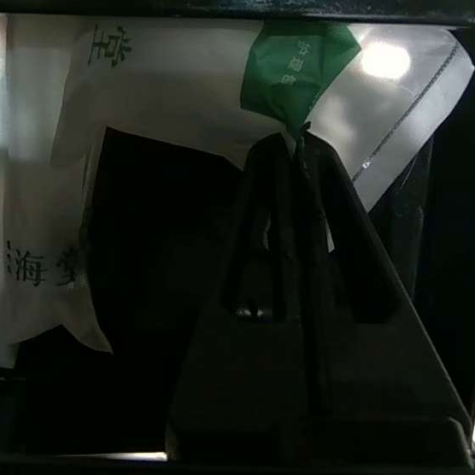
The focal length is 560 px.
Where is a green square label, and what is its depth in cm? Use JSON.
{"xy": [295, 68], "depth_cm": 12.7}
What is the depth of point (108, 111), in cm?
13.4
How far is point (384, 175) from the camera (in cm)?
14.2
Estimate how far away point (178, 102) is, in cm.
13.2
